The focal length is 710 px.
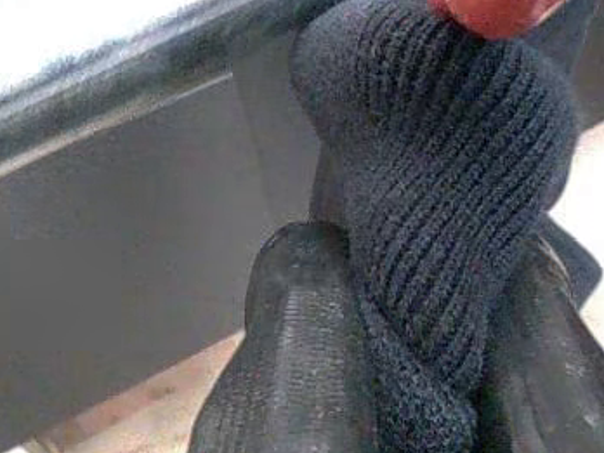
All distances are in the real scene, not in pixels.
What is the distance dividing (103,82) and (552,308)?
0.057 m

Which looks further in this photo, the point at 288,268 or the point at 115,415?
the point at 115,415

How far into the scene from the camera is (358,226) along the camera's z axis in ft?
0.238

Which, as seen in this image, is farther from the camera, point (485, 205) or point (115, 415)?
point (115, 415)

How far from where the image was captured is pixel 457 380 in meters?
0.065

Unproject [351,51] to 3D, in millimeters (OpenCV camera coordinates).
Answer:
(5, -19, 75)

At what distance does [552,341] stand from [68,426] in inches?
40.26

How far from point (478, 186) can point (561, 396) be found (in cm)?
2.1

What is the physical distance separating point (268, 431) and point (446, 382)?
18 millimetres

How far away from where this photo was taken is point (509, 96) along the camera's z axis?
0.220 feet

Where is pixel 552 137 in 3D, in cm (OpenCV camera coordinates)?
(2.5, -0.9, 6.9)

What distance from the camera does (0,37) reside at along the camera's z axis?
0.082 m

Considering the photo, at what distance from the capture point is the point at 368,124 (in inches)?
2.89

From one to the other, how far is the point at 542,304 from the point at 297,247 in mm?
27

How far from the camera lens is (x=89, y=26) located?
0.083 m

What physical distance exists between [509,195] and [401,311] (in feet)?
0.051

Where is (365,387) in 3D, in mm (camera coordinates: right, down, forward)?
(6, 14, 62)

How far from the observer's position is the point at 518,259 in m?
0.075

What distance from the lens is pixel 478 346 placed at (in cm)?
6.6

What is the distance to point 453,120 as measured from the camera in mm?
68
